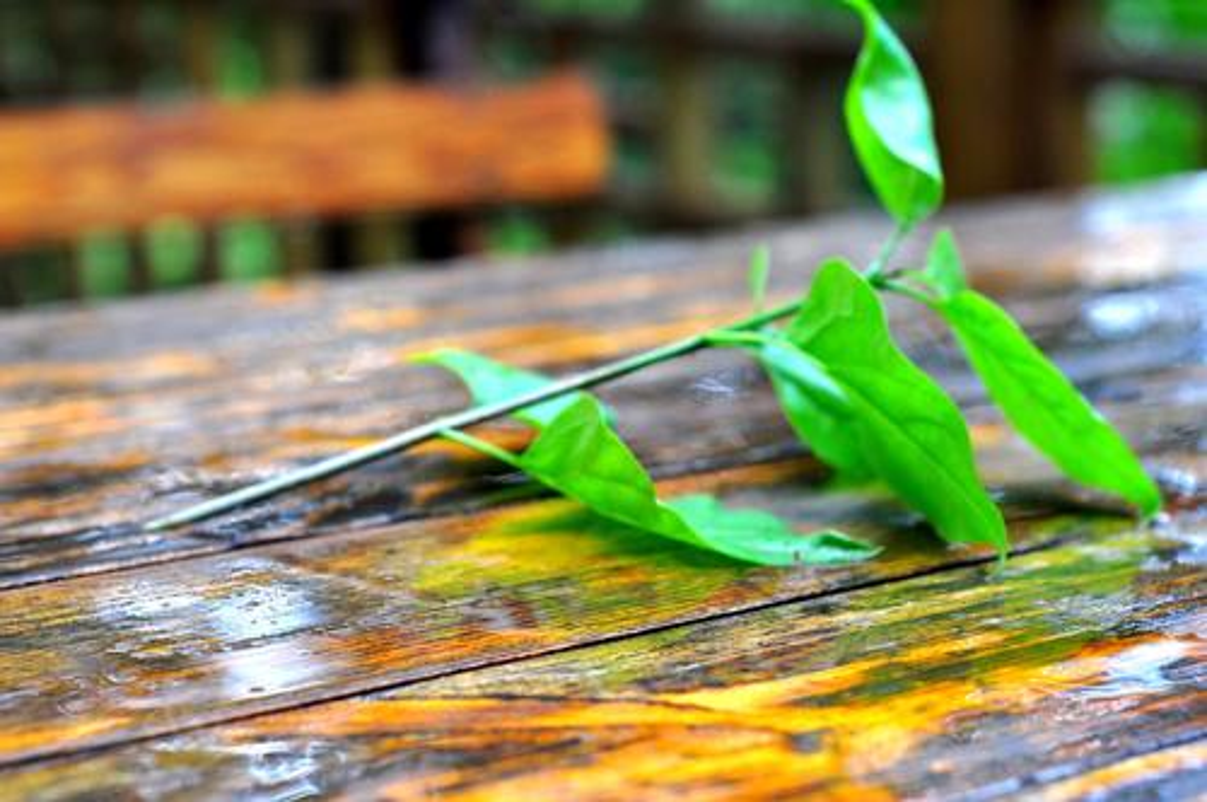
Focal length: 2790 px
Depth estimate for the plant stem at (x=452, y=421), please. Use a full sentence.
The distance between the lens and the plant stem at (x=452, y=421) is 465 mm.
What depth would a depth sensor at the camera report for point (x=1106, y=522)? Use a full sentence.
Seen from the camera, point (x=1106, y=522) lies at a depth of 461 mm.
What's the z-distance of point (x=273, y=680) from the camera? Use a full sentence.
Measured from the camera, point (x=273, y=680) is 391 mm away.
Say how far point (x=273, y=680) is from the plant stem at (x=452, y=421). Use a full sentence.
The distance from point (x=273, y=680) to the plant stem at (x=452, y=421) is 85 mm.
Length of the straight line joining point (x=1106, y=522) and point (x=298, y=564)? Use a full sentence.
Between point (x=1106, y=522) and point (x=298, y=564), the distance is 133 mm.
